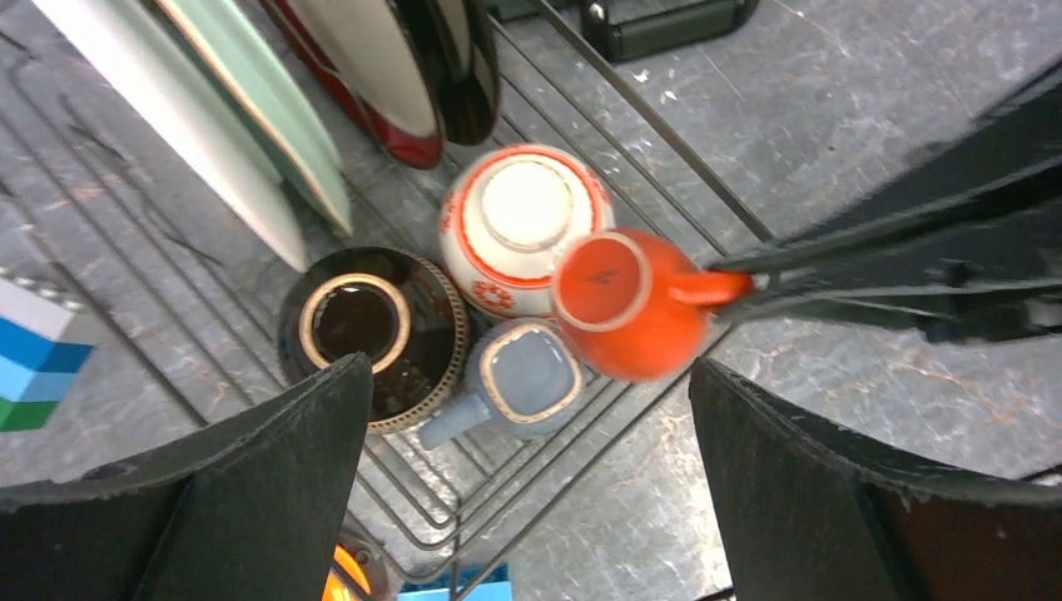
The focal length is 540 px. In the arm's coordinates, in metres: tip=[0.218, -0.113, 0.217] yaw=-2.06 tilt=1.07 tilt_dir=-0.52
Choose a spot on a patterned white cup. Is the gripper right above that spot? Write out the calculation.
Patterned white cup: at (525, 205)
Going straight down, the gripper lands at: (522, 383)
Error right in the image ≈ 0.002 m
Error up in the image ≈ 0.095 m
Image right, in the arm's axes = (cos(yaw), sin(yaw)) = (cos(-2.06), sin(-2.06)) = (-0.470, -0.883)
Image up, in the arm's axes = (-sin(yaw), cos(yaw)) = (0.883, -0.470)
Move = error right * image right + error up * image up = 0.002 * (-0.470, -0.883) + 0.095 * (0.883, -0.470) = (0.083, -0.046) m
Goal = tip + move = (0.218, -0.113) + (0.083, -0.046) = (0.301, -0.159) m
Length of the move = sqrt(0.083^2 + (-0.046)^2) = 0.095 m
Lined up (within 0.02 m)? 0.095 >= 0.02, so no
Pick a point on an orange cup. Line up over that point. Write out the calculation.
Orange cup: at (635, 297)
Going straight down, the gripper lands at: (522, 383)
Error right in the image ≈ 0.038 m
Error up in the image ≈ 0.027 m
Image right, in the arm's axes = (cos(yaw), sin(yaw)) = (cos(-2.06), sin(-2.06)) = (-0.470, -0.883)
Image up, in the arm's axes = (-sin(yaw), cos(yaw)) = (0.883, -0.470)
Move = error right * image right + error up * image up = 0.038 * (-0.470, -0.883) + 0.027 * (0.883, -0.470) = (0.006, -0.046) m
Goal = tip + move = (0.218, -0.113) + (0.006, -0.046) = (0.224, -0.159) m
Length of the move = sqrt(0.006^2 + (-0.046)^2) = 0.046 m
Lined up already (within 0.02 m)? 0.046 >= 0.02, so no
